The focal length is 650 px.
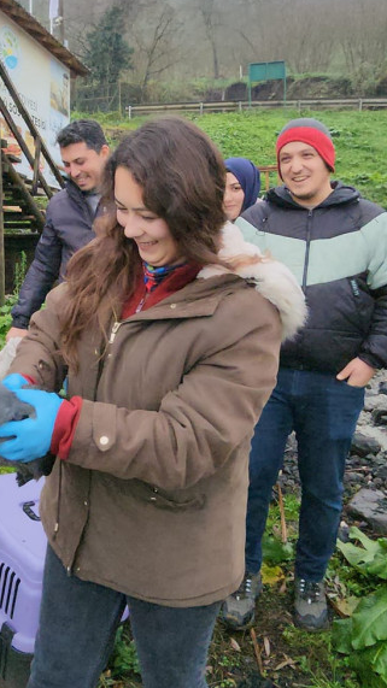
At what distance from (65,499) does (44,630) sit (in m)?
0.35

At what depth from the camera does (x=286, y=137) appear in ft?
8.58

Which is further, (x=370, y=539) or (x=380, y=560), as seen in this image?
(x=370, y=539)

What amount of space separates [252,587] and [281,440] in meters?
0.67

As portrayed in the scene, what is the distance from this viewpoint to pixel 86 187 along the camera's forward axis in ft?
11.6

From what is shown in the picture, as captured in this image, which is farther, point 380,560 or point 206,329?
point 380,560

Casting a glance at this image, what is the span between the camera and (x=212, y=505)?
4.97 feet

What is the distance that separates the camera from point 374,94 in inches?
1266

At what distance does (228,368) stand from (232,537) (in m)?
0.45

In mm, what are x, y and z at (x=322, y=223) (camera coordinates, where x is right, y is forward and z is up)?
(511, 2603, 492)

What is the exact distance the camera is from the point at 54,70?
54.5 feet

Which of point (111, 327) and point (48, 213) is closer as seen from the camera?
point (111, 327)

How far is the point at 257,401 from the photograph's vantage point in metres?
1.40

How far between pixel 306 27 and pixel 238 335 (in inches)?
1678

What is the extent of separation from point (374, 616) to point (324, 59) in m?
39.9

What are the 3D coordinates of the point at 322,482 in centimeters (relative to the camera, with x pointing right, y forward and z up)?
(51, 274, -54)

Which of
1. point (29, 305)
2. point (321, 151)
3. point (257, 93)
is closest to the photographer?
point (321, 151)

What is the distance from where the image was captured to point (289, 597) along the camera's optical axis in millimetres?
3068

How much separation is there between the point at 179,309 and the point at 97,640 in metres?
0.84

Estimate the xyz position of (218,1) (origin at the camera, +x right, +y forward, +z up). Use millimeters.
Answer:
(1890, 45690, 25377)

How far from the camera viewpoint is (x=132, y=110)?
31005mm

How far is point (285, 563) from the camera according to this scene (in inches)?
129

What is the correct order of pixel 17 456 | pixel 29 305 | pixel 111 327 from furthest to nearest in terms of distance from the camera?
1. pixel 29 305
2. pixel 111 327
3. pixel 17 456
